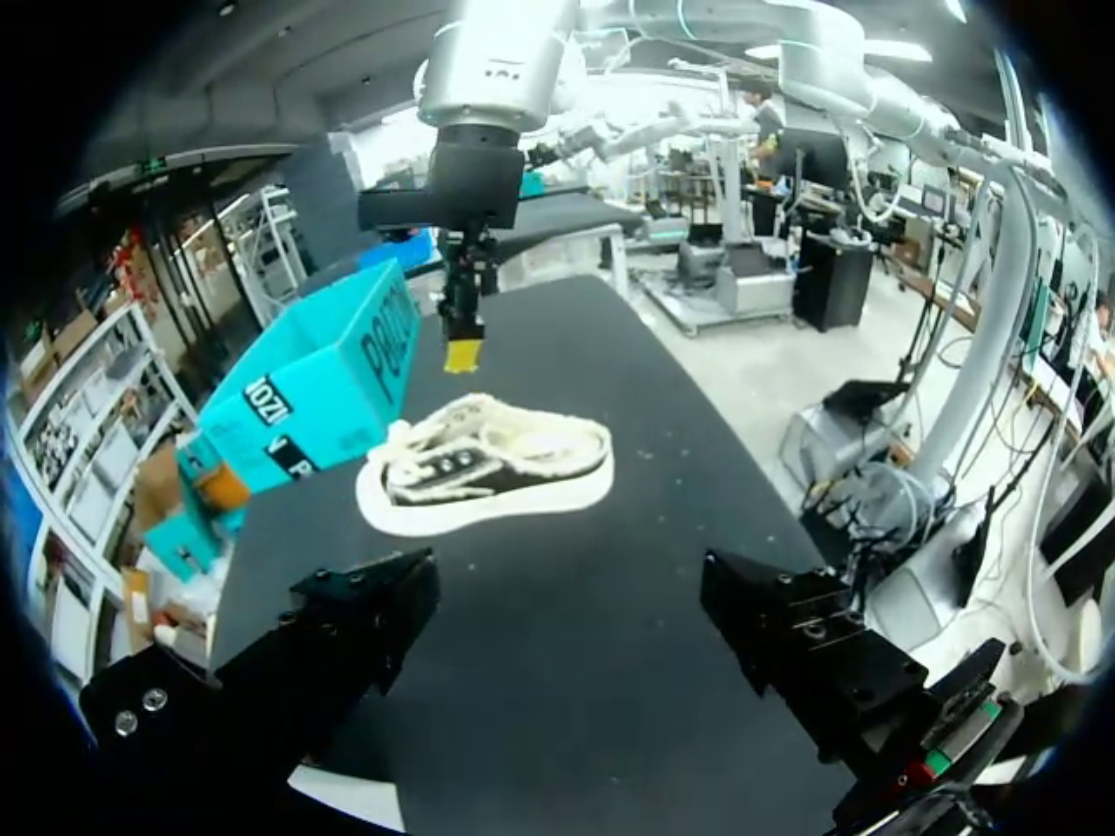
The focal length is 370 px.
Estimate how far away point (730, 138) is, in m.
1.31
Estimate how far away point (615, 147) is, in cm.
114.6
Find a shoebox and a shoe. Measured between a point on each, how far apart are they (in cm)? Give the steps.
Shoebox: at (310, 396), depth ≈ 35.7 cm
Shoe: at (481, 460), depth ≈ 28.3 cm
Difference across the image ≈ 24.4 cm
Depth difference = 35.7 − 28.3 = 7.4 cm
Total distance = √(difference across the image² + depth difference²) = √(24.4² + 7.4²) = 25.5 cm
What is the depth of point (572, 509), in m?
0.33
